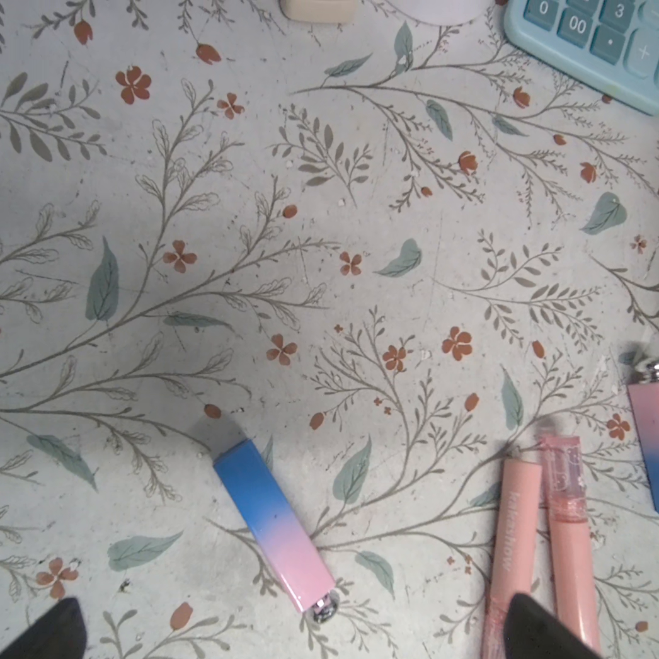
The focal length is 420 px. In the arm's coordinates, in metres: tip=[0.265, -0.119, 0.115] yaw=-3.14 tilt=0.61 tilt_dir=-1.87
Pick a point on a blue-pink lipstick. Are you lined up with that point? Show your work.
Blue-pink lipstick: pixel (273, 527)
Going straight down, the gripper lands at: (250, 533)
Offset right in the image ≈ 0.010 m
Offset up in the image ≈ 0.002 m
Image right, in the arm's axes = (cos(yaw), sin(yaw)) = (cos(-3.14), sin(-3.14)) = (-1.000, -0.002)
Image up, in the arm's axes = (-sin(yaw), cos(yaw)) = (0.002, -1.000)
Move = offset right × image right + offset up × image up = 0.010 × (-1.000, -0.002) + 0.002 × (0.002, -1.000) = (-0.010, -0.002) m
New position = tip + move = (0.265, -0.119) + (-0.010, -0.002) = (0.255, -0.121) m
Distance to move = √((-0.010)² + (-0.002)²) = 0.010 m
Lined up (within 0.02 m)? 0.010 < 0.02, so yes
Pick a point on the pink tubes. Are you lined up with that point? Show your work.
Pink tubes: pixel (516, 542)
Going straight down, the gripper lands at: (250, 533)
Offset right in the image ≈ 0.127 m
Offset up in the image ≈ -0.010 m
Image right, in the arm's axes = (cos(yaw), sin(yaw)) = (cos(-3.14), sin(-3.14)) = (-1.000, -0.002)
Image up, in the arm's axes = (-sin(yaw), cos(yaw)) = (0.002, -1.000)
Move = offset right × image right + offset up × image up = 0.127 × (-1.000, -0.002) + (-0.010) × (0.002, -1.000) = (-0.127, 0.010) m
New position = tip + move = (0.265, -0.119) + (-0.127, 0.010) = (0.138, -0.109) m
Distance to move = √((-0.127)² + 0.010²) = 0.127 m
Lined up (within 0.02 m)? 0.127 ≥ 0.02, so no
